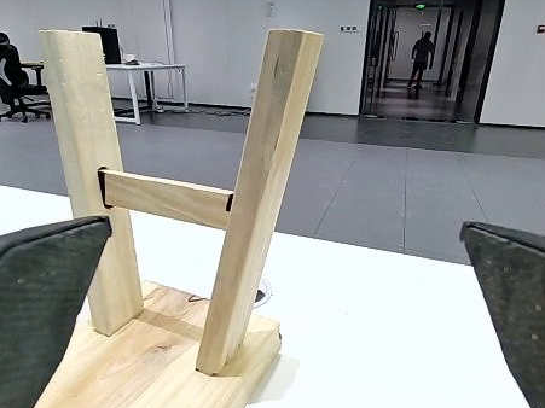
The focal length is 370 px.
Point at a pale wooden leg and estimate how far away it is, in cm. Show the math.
Pixel: (76, 76)
Edge pixels: (68, 31), (119, 328)
Apparent size = sqrt((119 - 68)^2 + (328 - 31)^2) = 301 px
True size: about 21.4 cm
Distance = focal length * true size / apparent size = 370 * 21.4 / 301 = 26.3 cm
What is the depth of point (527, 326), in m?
0.071
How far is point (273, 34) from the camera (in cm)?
17.5
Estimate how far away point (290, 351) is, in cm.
29.4
